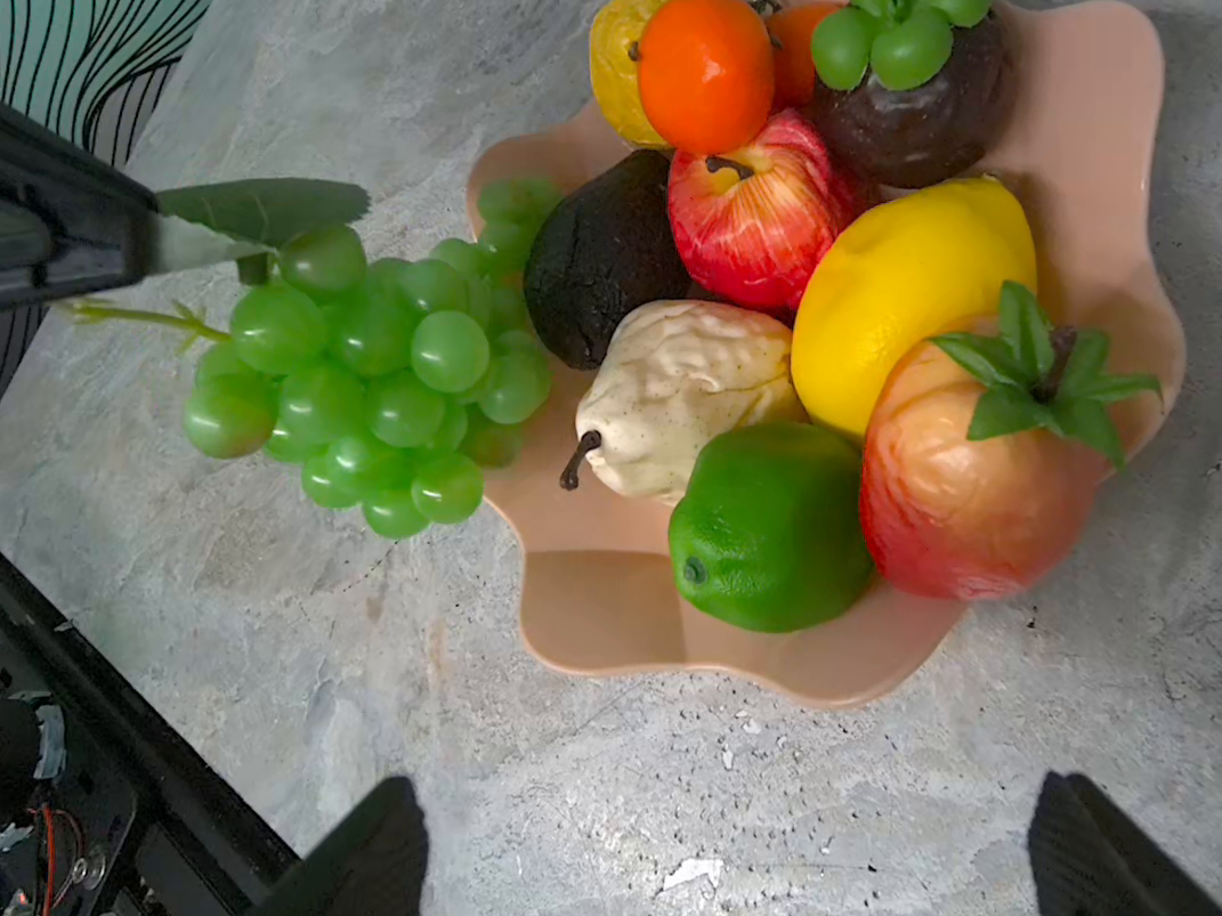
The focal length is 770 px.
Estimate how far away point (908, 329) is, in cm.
20.4
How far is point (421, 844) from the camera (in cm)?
9.7
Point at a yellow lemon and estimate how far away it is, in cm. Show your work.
Position in the image: (925, 258)
Edges: (794, 382), (1013, 197)
Apparent size = sqrt((1013 - 794)^2 + (382 - 197)^2) = 287 px
Real size: about 7.8 cm
Distance = focal length * real size / apparent size = 770 * 7.8 / 287 = 20.9 cm
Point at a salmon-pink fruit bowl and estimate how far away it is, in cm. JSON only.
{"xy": [606, 619], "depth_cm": 23.5}
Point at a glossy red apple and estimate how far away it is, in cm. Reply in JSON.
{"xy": [766, 201], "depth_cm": 23.7}
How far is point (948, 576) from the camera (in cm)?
16.8
